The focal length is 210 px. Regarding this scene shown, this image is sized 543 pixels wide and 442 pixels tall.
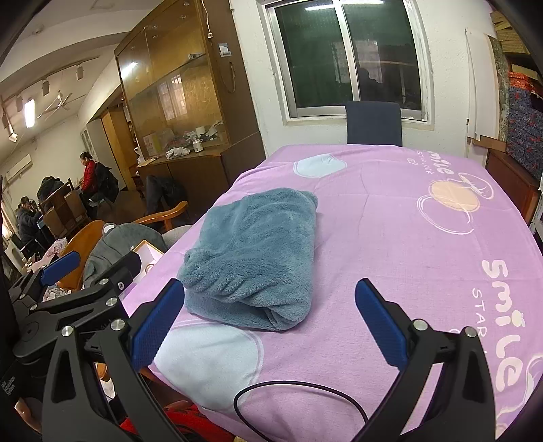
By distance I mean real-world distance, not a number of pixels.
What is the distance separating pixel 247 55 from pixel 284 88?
0.416 m

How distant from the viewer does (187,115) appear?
1.488m

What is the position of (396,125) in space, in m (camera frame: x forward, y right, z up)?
(1.108, 0.858, 0.654)

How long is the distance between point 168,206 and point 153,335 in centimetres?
163.0

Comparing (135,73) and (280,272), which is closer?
(280,272)

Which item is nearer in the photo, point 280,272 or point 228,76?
point 280,272

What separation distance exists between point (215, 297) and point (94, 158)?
4869mm

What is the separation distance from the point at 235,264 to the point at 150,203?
1381mm

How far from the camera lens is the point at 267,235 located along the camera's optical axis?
279 mm

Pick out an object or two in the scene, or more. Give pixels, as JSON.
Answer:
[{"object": "black cable", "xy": [300, 383]}]

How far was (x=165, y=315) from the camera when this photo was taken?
0.086 metres

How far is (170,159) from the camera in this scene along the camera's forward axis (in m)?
1.496

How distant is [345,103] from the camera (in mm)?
1222

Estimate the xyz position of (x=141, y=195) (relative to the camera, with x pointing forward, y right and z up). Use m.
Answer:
(2.975, -2.115, 0.455)

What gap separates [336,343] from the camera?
215mm

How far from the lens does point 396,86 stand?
107.0cm

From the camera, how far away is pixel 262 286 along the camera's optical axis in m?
0.219

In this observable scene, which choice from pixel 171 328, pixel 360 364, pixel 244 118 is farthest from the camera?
pixel 244 118
